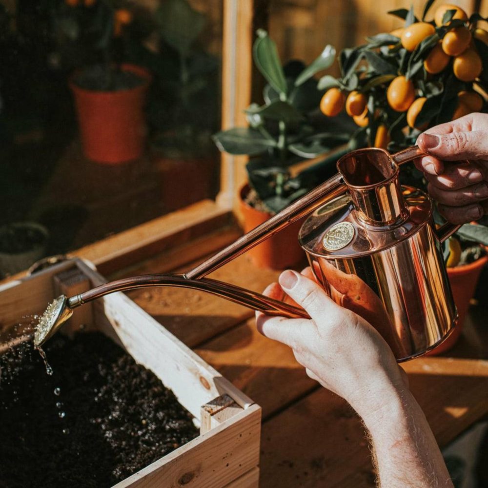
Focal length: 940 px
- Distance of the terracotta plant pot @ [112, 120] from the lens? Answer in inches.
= 50.9
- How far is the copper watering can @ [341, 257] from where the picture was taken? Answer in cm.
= 77.0
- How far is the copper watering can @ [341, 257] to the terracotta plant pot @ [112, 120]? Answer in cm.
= 61.2
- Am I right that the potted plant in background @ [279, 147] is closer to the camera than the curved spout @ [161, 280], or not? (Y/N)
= N
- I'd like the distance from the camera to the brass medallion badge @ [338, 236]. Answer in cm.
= 78.6
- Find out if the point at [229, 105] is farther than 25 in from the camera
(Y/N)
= Y
